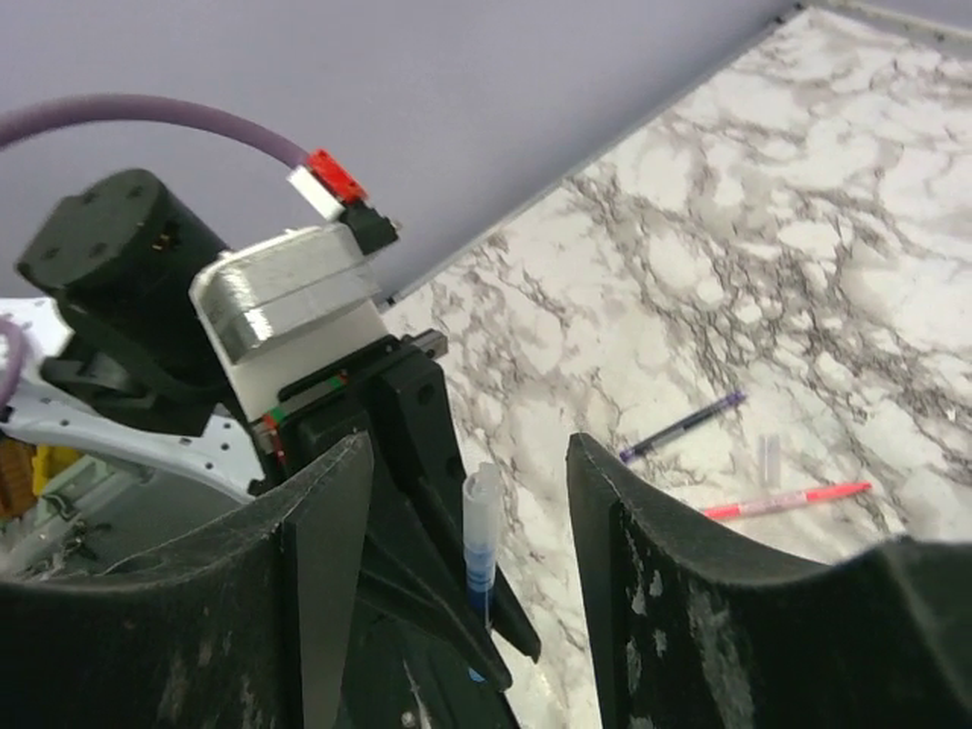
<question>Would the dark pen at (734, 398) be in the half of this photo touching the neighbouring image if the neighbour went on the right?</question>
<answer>Yes.</answer>
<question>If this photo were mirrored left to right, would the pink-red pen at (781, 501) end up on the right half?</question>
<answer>No.</answer>
